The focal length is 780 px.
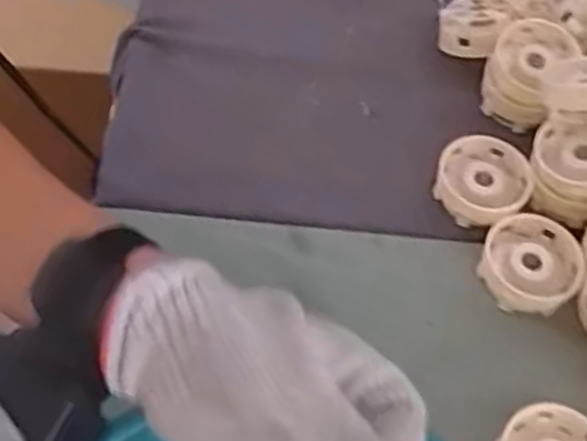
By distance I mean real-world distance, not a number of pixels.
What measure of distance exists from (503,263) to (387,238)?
3.35 inches

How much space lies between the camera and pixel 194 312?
1.023ft

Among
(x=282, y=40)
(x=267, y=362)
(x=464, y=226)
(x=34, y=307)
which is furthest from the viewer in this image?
(x=282, y=40)

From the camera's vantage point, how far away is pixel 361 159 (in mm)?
609

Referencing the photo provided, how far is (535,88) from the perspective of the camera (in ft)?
1.943

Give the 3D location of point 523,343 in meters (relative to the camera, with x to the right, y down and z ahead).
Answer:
(0.155, 0.083, 0.522)

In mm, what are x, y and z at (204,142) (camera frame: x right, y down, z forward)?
(-71, -63, 625)

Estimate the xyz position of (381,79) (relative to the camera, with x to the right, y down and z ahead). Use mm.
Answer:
(73, -117, 643)

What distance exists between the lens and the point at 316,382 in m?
0.300

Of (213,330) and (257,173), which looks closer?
(213,330)

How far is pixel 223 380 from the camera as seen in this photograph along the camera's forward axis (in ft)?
0.994

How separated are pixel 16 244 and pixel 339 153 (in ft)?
1.044

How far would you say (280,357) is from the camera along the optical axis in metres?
0.300

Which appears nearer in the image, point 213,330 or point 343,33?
point 213,330

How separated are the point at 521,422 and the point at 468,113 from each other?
25.9 cm

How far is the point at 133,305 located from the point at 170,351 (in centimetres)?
2.5

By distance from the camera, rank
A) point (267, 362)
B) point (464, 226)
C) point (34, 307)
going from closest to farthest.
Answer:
point (267, 362) < point (34, 307) < point (464, 226)

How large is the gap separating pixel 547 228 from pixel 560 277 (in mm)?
39

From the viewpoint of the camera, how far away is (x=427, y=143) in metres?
0.606

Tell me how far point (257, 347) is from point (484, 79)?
0.397m

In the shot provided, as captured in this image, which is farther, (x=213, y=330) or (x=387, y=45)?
(x=387, y=45)

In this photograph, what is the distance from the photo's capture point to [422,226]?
1.892 feet

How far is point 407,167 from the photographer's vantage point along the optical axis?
0.602m
